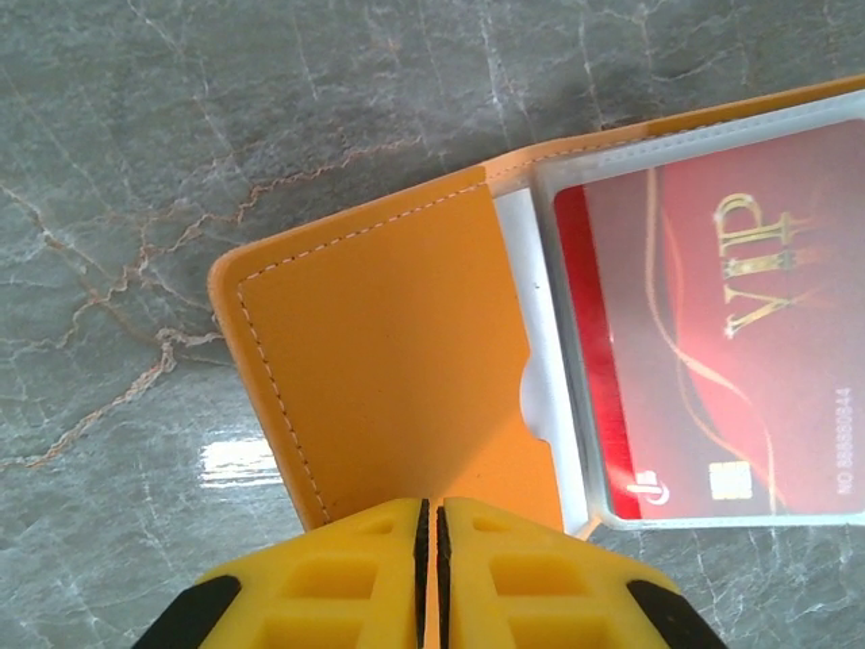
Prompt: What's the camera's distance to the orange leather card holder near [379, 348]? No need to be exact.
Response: roughly 90 mm

